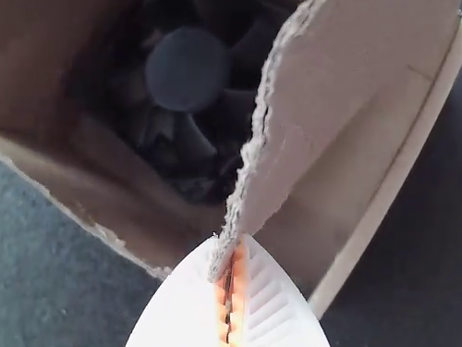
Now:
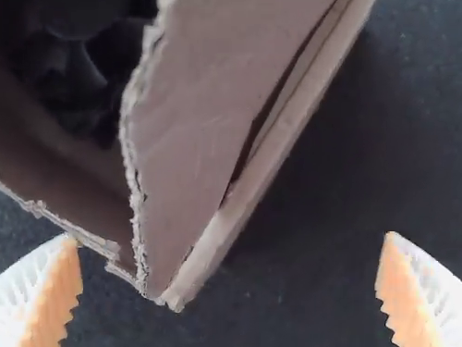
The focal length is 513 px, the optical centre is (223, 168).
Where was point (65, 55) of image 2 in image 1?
[171, 123]
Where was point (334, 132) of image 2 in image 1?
[418, 199]
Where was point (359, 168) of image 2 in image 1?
[439, 231]
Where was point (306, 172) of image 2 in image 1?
[392, 235]
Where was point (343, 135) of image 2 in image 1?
[426, 201]
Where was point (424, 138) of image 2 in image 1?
out of view
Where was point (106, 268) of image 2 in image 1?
hidden
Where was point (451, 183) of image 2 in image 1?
out of view
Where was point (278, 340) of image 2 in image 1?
out of view
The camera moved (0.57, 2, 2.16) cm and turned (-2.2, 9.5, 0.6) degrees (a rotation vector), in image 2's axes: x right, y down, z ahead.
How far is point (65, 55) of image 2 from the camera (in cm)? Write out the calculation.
Same point in image 1: (171, 123)
Lens distortion: too large to triangulate
Estimated depth ≈ 21.5 cm
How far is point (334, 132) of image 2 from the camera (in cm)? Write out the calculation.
Same point in image 1: (418, 199)
Lens distortion: too large to triangulate
Estimated depth ≈ 21.5 cm
